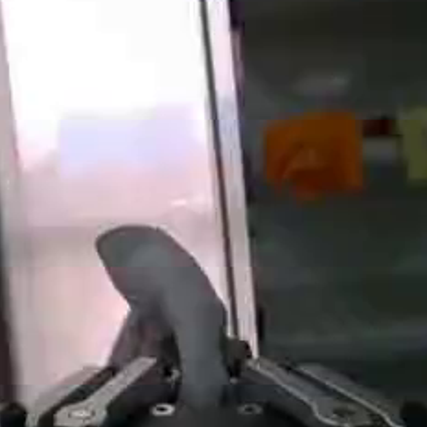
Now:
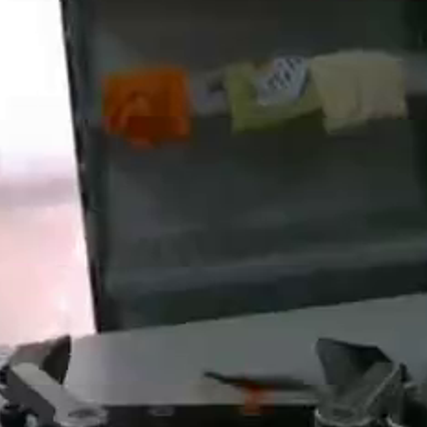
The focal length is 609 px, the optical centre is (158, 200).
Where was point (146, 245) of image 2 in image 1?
[288, 295]
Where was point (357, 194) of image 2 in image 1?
out of view
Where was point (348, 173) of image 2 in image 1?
out of view
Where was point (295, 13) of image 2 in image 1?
out of view
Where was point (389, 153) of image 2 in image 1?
out of view
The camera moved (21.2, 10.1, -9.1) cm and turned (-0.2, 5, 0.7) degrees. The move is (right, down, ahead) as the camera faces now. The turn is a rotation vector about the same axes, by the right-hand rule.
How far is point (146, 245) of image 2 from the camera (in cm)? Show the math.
Same point in image 1: (288, 295)
Lens distortion: small
Without the rotation = (288, 295) rotated by (0.2, -5, -0.7) degrees = (234, 290)
Shift in x = 234 - 146 = 88 px
Pixels from centre = 234 - 158 = 76 px
Depth = (focal length · move right - pixels from centre · move ahead) / shift = (609 · 21.2 - 76 · (-9.1)) / 88 = (12910.8 - (-691.6)) / 88 = 13602.4 / 88 = 154.6 cm
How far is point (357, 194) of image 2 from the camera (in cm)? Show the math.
Same point in image 1: out of view, so can't triangulate
Estimated depth ≈ 167.2 cm
